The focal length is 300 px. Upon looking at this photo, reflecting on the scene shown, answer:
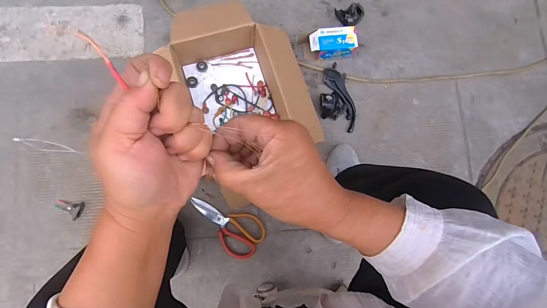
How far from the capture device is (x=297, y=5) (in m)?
0.86

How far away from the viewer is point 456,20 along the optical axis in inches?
34.30

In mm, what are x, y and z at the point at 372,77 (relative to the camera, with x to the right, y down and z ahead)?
(278, -215, 836)

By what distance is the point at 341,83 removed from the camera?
2.669 ft

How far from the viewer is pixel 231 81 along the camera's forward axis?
786mm

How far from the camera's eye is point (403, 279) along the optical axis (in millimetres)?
254

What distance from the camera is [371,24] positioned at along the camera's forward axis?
0.86m

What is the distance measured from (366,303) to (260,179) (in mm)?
217

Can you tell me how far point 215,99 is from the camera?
77.7cm

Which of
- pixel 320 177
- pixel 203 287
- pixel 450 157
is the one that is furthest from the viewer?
pixel 450 157

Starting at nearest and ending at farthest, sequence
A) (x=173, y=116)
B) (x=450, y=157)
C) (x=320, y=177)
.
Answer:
1. (x=173, y=116)
2. (x=320, y=177)
3. (x=450, y=157)

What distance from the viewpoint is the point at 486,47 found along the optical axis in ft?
2.87

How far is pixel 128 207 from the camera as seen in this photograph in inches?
8.36

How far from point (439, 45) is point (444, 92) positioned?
0.468 feet

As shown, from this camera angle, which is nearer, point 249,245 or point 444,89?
point 249,245

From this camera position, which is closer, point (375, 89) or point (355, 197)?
point (355, 197)

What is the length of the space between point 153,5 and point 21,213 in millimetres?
644

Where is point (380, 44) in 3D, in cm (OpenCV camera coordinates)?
(31.1, -31.9, 85.9)

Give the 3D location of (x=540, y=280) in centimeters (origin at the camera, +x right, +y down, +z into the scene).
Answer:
(20.9, 9.9, 23.2)

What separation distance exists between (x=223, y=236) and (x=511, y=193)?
0.82m

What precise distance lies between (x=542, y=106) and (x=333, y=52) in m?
0.66

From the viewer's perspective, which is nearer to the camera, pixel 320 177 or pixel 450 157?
pixel 320 177

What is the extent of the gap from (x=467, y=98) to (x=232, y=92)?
0.68m
